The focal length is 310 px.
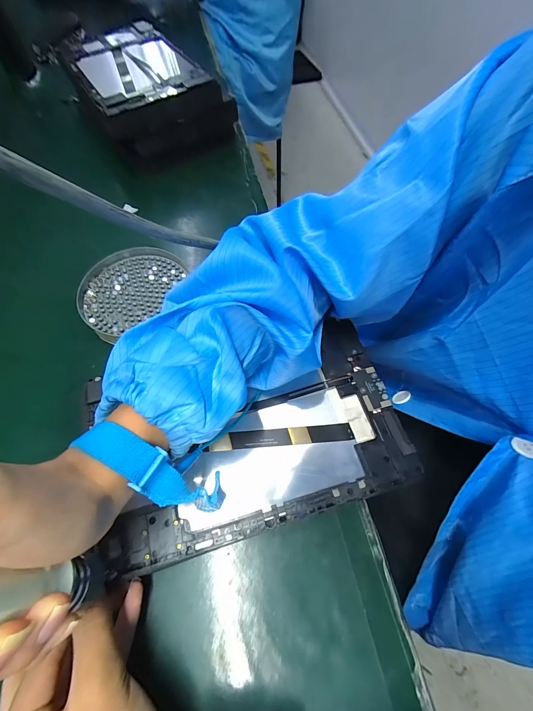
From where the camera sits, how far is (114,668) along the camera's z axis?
15.7 centimetres

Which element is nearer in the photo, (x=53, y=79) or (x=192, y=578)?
(x=192, y=578)

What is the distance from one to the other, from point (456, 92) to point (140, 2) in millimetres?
1060

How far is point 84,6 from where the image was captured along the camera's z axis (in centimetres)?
84.7

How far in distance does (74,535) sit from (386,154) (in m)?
0.285

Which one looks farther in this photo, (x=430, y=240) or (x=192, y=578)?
(x=192, y=578)

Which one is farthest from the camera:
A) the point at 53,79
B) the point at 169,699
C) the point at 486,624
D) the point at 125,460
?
the point at 53,79

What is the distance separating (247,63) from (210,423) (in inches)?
44.10

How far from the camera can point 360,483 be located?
0.743 feet

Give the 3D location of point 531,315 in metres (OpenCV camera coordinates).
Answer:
(0.160, -0.024, 0.189)

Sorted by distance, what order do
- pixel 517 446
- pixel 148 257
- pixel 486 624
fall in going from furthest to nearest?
1. pixel 148 257
2. pixel 486 624
3. pixel 517 446

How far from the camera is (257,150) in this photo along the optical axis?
5.332 ft

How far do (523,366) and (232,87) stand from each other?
3.629 ft

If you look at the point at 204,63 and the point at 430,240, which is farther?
the point at 204,63

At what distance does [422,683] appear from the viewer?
0.196m

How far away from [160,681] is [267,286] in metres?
0.257

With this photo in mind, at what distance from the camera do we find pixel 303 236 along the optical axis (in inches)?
9.69

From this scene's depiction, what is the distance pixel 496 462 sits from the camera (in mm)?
235

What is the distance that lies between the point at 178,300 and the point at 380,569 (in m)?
0.251

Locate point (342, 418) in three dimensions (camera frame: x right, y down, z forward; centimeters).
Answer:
(6.3, 5.2, 25.4)

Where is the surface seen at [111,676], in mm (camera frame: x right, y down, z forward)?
(-80, 165, 154)

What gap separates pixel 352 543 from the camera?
0.763ft

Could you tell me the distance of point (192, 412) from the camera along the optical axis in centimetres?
17.0
